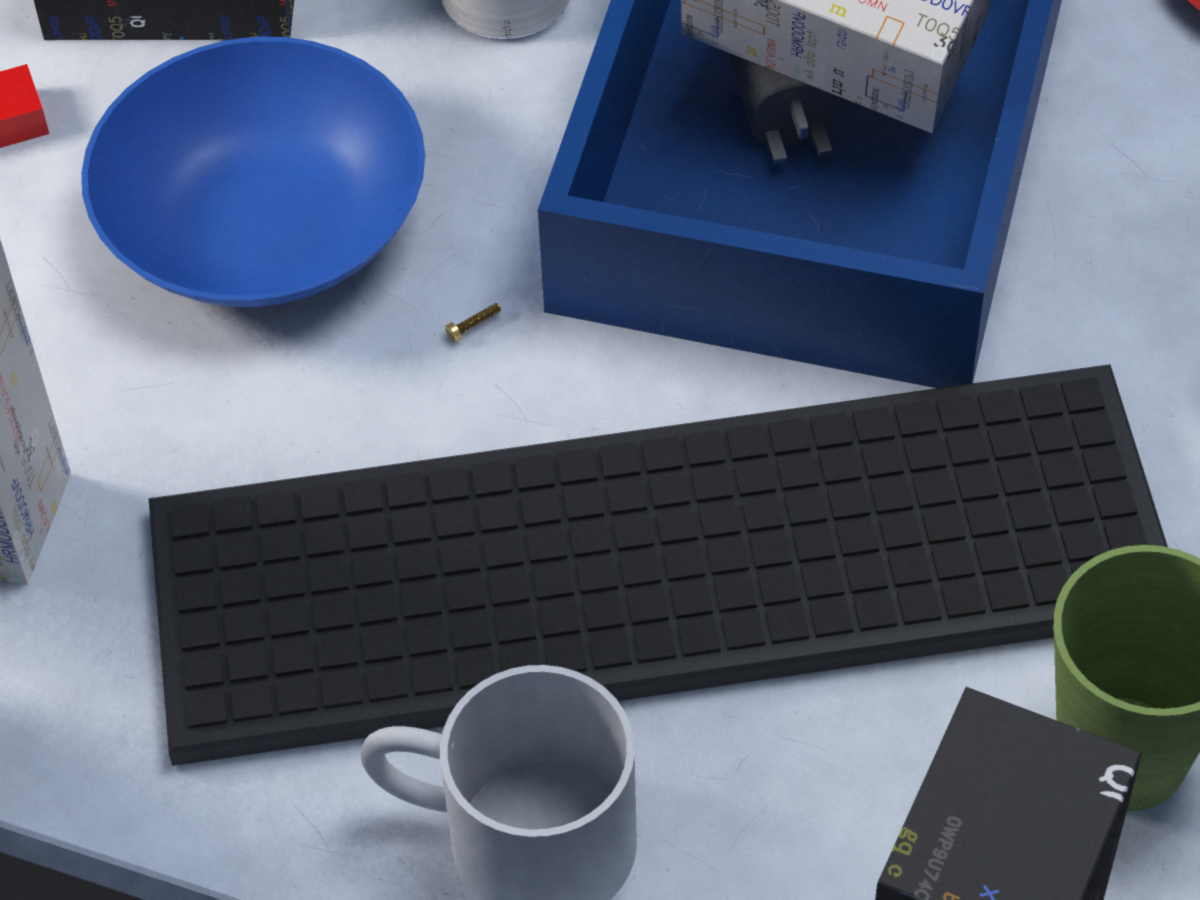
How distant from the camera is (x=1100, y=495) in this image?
4.225 feet

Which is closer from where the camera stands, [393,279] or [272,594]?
[272,594]

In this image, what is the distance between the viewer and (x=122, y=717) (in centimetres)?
125.5

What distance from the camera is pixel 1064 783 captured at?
3.440 ft

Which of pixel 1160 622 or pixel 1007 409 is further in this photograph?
pixel 1007 409

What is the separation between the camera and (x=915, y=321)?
130.8 cm

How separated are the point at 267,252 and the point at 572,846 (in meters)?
0.379

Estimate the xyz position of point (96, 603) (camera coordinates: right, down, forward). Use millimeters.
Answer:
(-219, 67, 1288)

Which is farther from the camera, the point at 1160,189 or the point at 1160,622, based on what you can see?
the point at 1160,189

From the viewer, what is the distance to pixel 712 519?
1285 millimetres

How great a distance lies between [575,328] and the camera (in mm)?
1368

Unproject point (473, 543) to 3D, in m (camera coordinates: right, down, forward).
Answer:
(-0.055, 0.040, 1.281)

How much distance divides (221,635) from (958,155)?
0.428 m

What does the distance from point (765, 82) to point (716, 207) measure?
0.063m

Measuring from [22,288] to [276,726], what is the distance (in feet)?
0.919

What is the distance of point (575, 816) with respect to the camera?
3.999 ft

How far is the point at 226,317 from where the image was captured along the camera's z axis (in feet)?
4.514

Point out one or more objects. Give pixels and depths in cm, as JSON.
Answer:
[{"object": "bowl", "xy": [253, 170], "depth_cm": 142.1}, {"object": "keyboard", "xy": [639, 558], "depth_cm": 127.5}]
